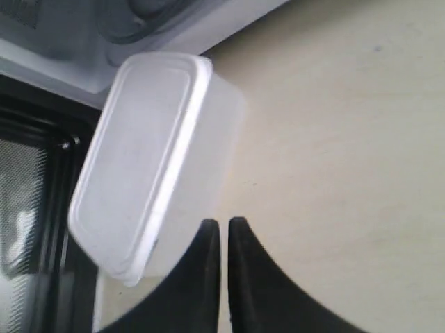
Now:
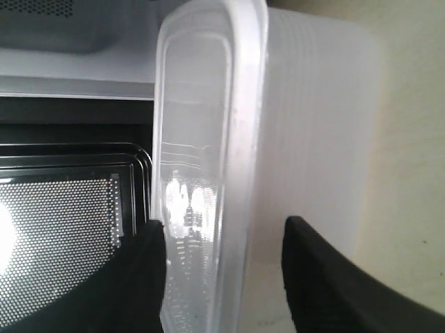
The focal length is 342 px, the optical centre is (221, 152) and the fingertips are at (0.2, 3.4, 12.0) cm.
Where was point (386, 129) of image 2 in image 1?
[246, 122]
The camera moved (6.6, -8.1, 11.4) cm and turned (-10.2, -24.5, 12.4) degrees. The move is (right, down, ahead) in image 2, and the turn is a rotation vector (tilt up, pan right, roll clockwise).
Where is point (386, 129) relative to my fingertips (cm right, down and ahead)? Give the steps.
In image 1: (246, 122)
Lens distortion: small
Corrected for the turn = (246, 122) rotated by (10.2, 24.5, -12.4) degrees = (395, 27)
Disparity in y = 27 - 129 = -102 px
Pixels from centre = 27 - 152 = -125 px
Depth = (focal length × move down - pixels from centre × move ahead) / disparity = (342 × (-8.1) - (-125) × 11.4) / (-102) = (-2770.2 - (-1425)) / (-102) = -1345.2 / (-102) = 13.2 cm
Right of the camera = (x - centre x) × depth / focal length = (386 - 221) × 13.2 / 342 = 6.4 cm
Down from the camera = (y - centre y) × depth / focal length = (129 - 152) × 13.2 / 342 = -0.9 cm
Offset = (right, down, depth) - fingertips = (6.4, -0.9, 13.2) - (0.2, 3.4, 12.0) = (6.2, -4.3, 1.2) cm
Between the fingers? no
